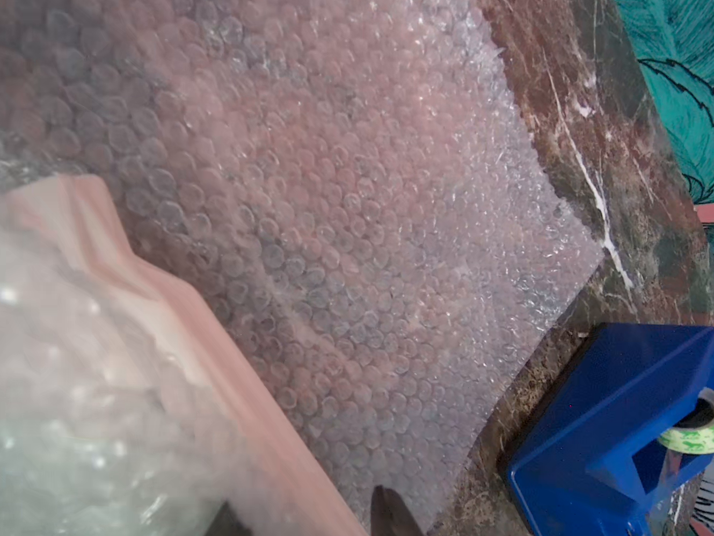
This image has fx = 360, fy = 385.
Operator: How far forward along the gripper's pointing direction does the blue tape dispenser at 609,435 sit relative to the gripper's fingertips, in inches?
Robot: 3.7in
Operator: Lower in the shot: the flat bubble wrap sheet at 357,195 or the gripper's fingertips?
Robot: The gripper's fingertips
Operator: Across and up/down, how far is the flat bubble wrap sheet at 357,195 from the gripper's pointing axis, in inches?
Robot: Right by 0.8in, up by 2.1in
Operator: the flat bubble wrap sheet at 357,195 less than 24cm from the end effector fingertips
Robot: Yes
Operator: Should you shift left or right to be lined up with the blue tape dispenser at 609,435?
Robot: Right
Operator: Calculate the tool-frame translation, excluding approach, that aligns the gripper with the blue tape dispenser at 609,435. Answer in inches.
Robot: Right by 6.8in, down by 2.7in
